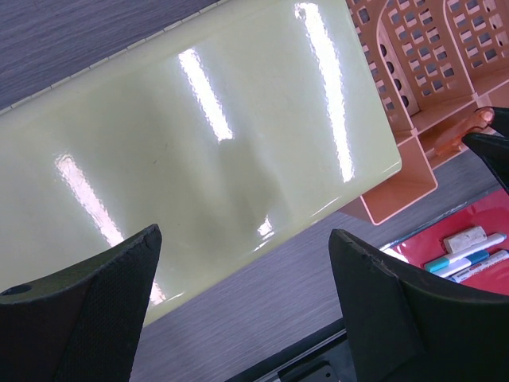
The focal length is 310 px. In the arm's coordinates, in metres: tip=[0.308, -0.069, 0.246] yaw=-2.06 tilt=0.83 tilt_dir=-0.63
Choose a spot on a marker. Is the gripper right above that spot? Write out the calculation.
Marker: pixel (494, 239)
Going straight down, the gripper lands at: (238, 218)
Error right in the picture ≈ 0.368 m
Error up in the picture ≈ -0.061 m
Picture right, in the arm's axes = (cos(yaw), sin(yaw)) = (cos(-2.06), sin(-2.06)) = (-0.470, -0.883)
Picture up, in the arm's axes = (-sin(yaw), cos(yaw)) = (0.883, -0.470)
Move = error right * picture right + error up * picture up = 0.368 * (-0.470, -0.883) + (-0.061) * (0.883, -0.470) = (-0.227, -0.296) m
Goal = tip + move = (0.308, -0.069) + (-0.227, -0.296) = (0.081, -0.365) m
Distance to move = sqrt((-0.227)^2 + (-0.296)^2) = 0.373 m
Lined up (within 0.02 m)? 0.373 >= 0.02, so no
